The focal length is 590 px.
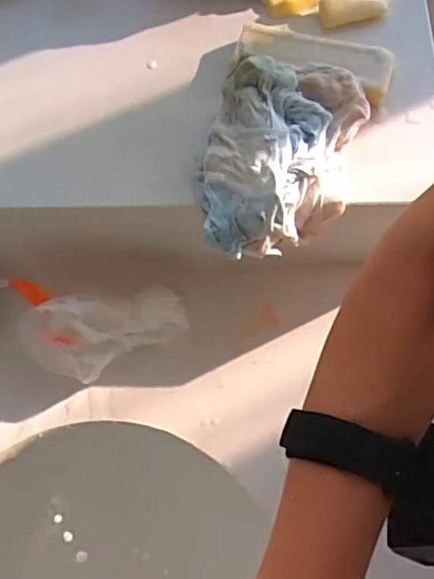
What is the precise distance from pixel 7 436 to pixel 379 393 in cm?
32.0

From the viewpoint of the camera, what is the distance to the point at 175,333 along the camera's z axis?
49.5 cm

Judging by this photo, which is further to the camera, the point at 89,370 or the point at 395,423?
the point at 89,370

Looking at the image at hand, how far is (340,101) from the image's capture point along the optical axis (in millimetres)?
444

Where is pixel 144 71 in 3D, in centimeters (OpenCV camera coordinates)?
(-6.2, -18.7, 49.8)

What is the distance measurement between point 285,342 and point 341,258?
9.0 cm

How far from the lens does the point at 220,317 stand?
50.4cm

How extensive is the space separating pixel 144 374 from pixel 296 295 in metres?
0.145

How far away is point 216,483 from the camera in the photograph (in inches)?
18.39

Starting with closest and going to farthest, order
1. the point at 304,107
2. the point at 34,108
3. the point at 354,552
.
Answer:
1. the point at 354,552
2. the point at 304,107
3. the point at 34,108

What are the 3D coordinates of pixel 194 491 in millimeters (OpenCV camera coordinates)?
(-17, 160, 484)

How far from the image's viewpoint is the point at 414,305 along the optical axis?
29.3cm

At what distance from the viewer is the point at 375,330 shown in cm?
29.9

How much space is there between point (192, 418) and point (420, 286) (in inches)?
9.60

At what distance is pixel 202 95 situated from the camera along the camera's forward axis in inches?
19.06

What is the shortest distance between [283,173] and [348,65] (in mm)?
124

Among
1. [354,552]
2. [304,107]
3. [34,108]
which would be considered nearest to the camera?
[354,552]

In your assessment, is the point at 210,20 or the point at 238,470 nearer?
the point at 238,470

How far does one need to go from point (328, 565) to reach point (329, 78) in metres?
0.333

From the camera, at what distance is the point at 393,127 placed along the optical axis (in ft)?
1.489

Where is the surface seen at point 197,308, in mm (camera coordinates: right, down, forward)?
(-16, 15, 502)

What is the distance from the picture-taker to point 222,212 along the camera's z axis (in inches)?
16.57

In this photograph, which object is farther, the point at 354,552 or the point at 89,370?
the point at 89,370
